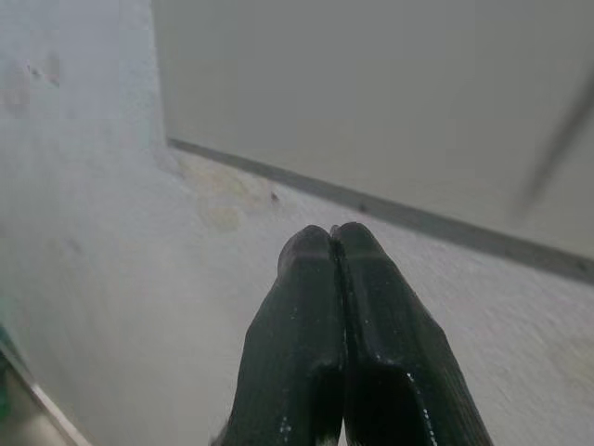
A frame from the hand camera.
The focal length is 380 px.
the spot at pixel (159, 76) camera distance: 22.9 centimeters
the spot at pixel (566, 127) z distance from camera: 11.7 centimeters
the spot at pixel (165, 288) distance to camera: 32.9 centimeters
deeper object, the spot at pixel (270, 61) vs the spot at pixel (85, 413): the spot at pixel (85, 413)
